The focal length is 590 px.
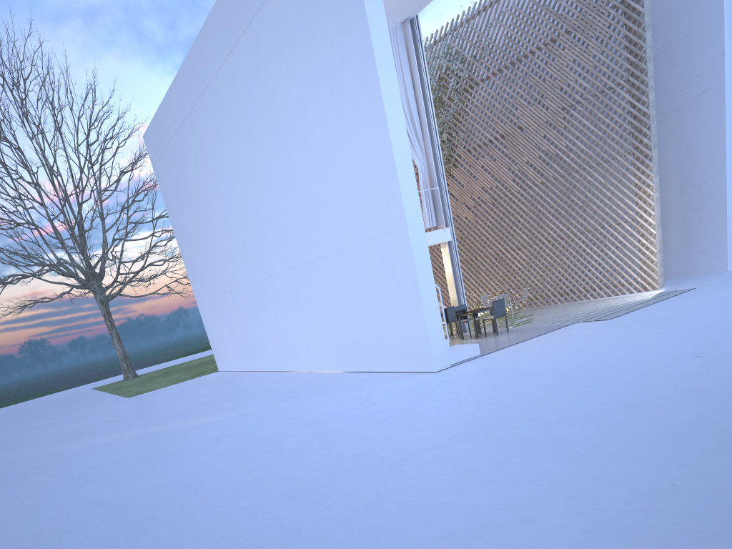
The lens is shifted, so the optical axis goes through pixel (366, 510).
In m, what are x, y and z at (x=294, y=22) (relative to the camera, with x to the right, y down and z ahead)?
(-0.70, -4.79, 5.76)

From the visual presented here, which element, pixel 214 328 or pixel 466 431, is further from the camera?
pixel 214 328

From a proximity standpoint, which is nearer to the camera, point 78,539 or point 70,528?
point 78,539

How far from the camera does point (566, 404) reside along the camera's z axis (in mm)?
3757

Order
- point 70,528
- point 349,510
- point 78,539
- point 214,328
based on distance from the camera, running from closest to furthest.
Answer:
point 349,510 < point 78,539 < point 70,528 < point 214,328

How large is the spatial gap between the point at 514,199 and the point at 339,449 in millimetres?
6870

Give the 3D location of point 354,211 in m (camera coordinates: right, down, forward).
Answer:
(-0.11, -3.10, 6.10)

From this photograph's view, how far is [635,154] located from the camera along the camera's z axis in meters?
7.42

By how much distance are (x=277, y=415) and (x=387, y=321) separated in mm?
1642

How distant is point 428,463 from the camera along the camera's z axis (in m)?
3.32

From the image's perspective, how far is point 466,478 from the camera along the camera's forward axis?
2.96 meters

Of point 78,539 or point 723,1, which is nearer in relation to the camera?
point 78,539

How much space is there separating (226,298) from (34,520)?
7.16 m

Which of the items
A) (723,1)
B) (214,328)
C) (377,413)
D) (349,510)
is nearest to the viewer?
(349,510)

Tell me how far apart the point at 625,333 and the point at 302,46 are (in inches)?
167

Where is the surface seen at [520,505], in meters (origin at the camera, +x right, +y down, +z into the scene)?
(0.66, -0.02, 2.50)

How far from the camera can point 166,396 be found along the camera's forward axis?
402 inches

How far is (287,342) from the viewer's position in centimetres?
884

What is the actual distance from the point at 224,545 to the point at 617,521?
1.79 metres

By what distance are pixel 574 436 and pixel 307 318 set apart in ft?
18.4

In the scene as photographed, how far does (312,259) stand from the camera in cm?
723

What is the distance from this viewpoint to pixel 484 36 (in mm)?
8232

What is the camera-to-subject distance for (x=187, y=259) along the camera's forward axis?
37.2 ft
